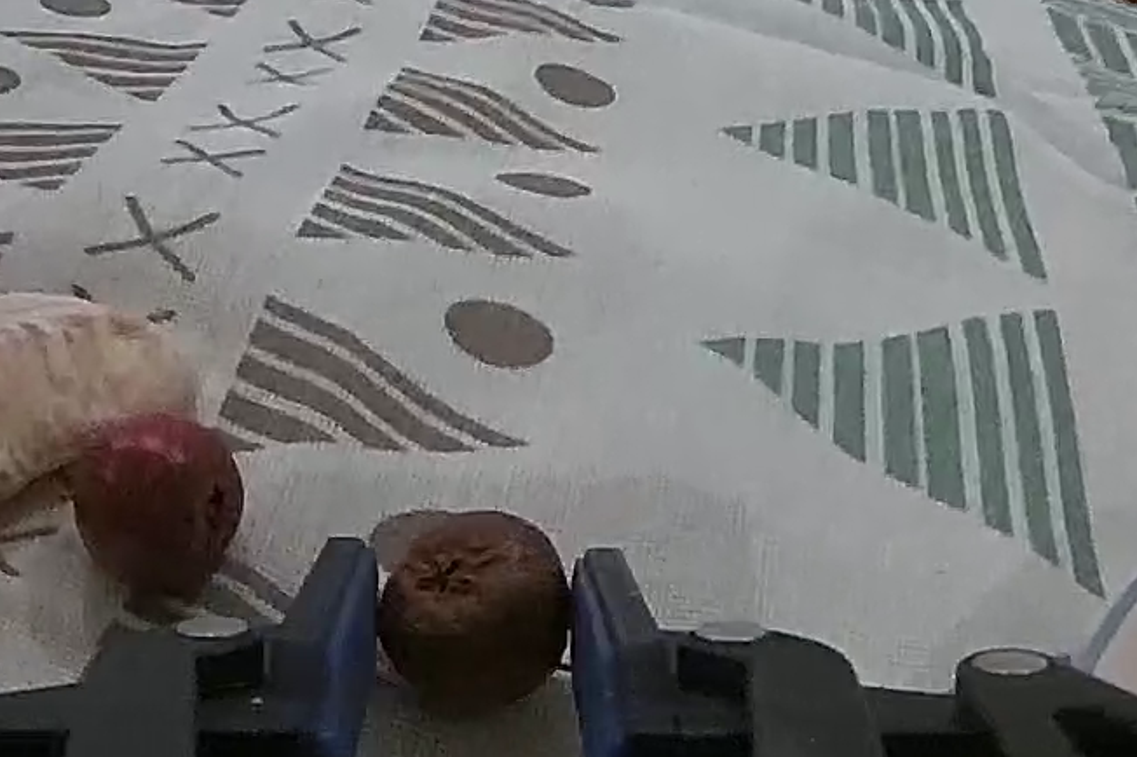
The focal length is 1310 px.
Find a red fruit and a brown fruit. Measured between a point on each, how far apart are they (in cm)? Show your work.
Red fruit: pixel (150, 484), depth ≈ 16.8 cm
Brown fruit: pixel (469, 609), depth ≈ 14.1 cm
Offset across the image ≈ 4.4 cm
Depth offset = 16.8 - 14.1 = 2.7 cm
Straight-line distance = sqrt(offset across the image^2 + depth offset^2) = sqrt(4.4^2 + 2.7^2) = 5.2 cm
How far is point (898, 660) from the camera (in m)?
0.176
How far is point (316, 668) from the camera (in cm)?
10.2
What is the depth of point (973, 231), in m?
0.271
